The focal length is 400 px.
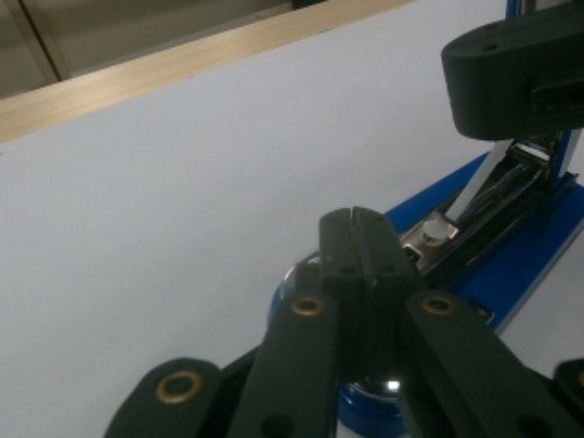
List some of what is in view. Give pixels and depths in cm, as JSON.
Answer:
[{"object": "metal magazine", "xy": [500, 192], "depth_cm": 12.5}]

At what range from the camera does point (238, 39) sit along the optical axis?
13.66 inches

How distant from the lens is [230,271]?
0.148 m

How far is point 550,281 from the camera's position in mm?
137

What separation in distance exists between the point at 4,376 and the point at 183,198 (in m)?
0.087

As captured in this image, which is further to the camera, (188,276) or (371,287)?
(188,276)

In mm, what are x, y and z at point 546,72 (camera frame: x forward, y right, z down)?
(78, 52, -30)

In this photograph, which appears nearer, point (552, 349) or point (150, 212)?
point (552, 349)

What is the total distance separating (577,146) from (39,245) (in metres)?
0.249

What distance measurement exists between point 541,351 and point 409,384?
0.257 feet

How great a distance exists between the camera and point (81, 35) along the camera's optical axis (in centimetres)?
118.1

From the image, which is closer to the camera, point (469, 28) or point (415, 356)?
point (415, 356)

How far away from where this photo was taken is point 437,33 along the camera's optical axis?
29.0cm

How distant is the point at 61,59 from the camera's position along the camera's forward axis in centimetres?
118.0

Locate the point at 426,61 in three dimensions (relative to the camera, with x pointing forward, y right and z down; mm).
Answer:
(260, 90, -106)

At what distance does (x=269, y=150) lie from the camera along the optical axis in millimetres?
197

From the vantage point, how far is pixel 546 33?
0.254ft
